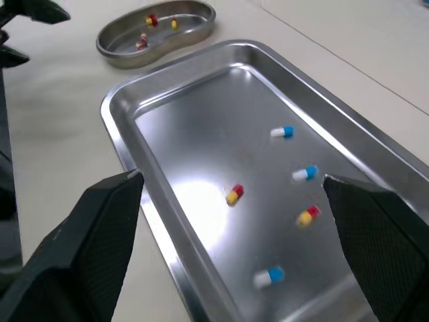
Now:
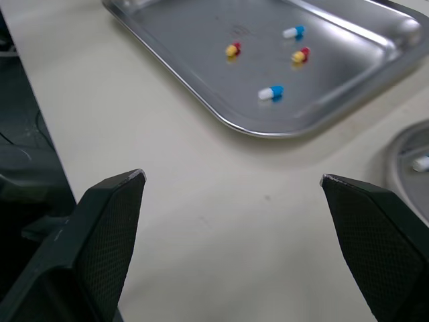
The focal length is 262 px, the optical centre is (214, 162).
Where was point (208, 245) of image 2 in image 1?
out of view
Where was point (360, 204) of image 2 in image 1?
on the gripper
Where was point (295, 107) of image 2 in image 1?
[292, 301]
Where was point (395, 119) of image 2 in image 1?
out of view
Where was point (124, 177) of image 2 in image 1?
on the gripper
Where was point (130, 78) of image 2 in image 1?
hidden
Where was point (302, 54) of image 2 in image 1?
[307, 217]
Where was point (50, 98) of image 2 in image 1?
[36, 239]
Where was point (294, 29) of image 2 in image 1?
[302, 171]
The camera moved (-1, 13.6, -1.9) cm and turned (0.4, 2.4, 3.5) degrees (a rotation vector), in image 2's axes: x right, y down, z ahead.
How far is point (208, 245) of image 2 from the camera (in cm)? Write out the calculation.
Match in image 1: out of view, so can't triangulate
Depth by eye ≈ 14.3 cm
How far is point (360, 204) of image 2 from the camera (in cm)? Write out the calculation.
Match in image 1: it moves with the camera, so can't triangulate
Depth by eye ≈ 7.7 cm
